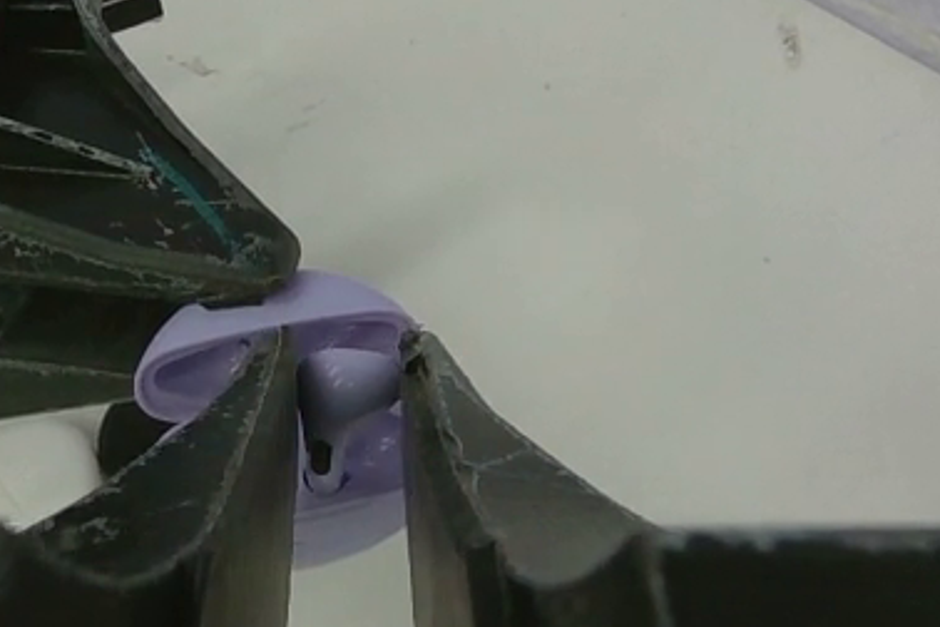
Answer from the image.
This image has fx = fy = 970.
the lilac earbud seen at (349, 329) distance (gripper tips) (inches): 0.3
